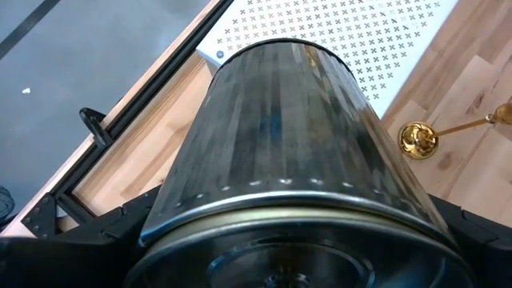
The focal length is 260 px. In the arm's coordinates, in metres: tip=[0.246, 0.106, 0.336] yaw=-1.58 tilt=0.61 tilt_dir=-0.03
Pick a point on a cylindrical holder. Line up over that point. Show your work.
Cylindrical holder: pixel (280, 144)
Spot straight below the gripper: (281, 191)
Offset right in the image ≈ -0.005 m
Offset up in the image ≈ 0.008 m
Image right, in the arm's axes = (cos(yaw), sin(yaw)) = (cos(-1.58), sin(-1.58)) = (-0.009, -1.000)
Image up, in the arm's axes = (-sin(yaw), cos(yaw)) = (1.000, -0.009)
Move = offset right × image right + offset up × image up = -0.005 × (-0.009, -1.000) + 0.008 × (1.000, -0.009) = (0.008, 0.005) m
Goal = tip + move = (0.246, 0.106) + (0.008, 0.005) = (0.254, 0.111) m
Length of the move = √(0.008² + 0.005²) = 0.009 m
Lined up before the move (within 0.02 m)? 0.009 < 0.02, so yes
